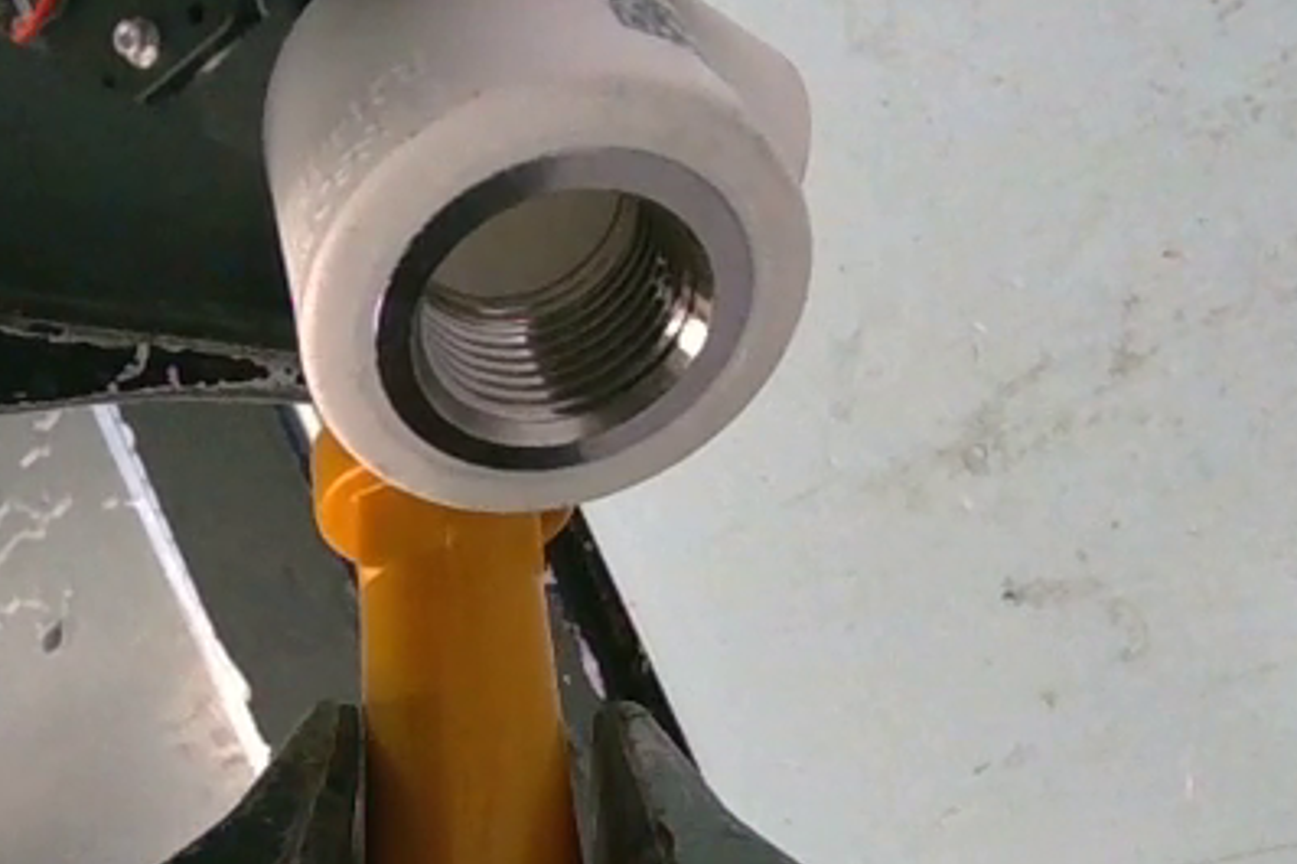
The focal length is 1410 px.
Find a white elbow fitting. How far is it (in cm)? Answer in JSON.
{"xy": [532, 115], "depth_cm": 9.0}
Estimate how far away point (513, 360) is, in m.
0.110
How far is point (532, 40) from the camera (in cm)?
9.2
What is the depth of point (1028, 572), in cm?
33.6
